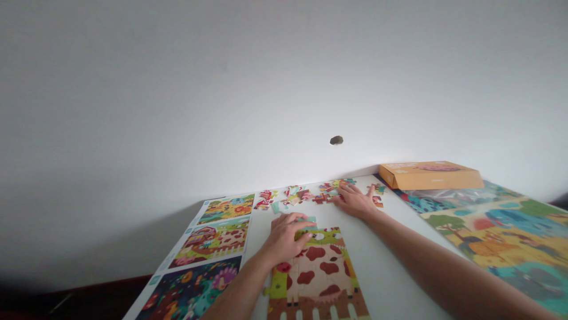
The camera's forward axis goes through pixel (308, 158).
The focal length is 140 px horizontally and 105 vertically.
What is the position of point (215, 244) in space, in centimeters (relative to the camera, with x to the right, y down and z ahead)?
(-22.5, 27.6, 33.4)

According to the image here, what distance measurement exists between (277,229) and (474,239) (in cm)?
41.2

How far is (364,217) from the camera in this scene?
13.04 inches

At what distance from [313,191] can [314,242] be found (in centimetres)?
20.0

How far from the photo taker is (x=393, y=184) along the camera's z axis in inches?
16.89

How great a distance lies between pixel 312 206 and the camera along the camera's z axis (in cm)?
42.1

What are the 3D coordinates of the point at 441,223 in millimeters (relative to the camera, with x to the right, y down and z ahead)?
(311, 203, 321)

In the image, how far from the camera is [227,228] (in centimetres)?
37.3

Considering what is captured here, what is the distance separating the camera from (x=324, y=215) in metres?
0.382

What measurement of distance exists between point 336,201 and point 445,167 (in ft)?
1.207

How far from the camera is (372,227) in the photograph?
30.8 centimetres

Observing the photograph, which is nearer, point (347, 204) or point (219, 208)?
point (347, 204)

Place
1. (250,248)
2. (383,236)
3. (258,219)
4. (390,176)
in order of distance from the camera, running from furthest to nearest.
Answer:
(390,176)
(258,219)
(250,248)
(383,236)

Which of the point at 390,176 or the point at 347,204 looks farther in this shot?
the point at 390,176

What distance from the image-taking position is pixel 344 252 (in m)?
0.285

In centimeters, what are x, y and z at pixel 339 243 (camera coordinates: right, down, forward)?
(7.0, 25.0, 30.5)

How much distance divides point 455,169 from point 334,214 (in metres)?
0.405

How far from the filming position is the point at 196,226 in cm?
39.0

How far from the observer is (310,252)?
29.2 centimetres

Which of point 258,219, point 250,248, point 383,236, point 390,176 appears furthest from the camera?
point 390,176

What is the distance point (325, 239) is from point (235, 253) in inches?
8.01

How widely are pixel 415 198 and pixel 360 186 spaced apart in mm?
154
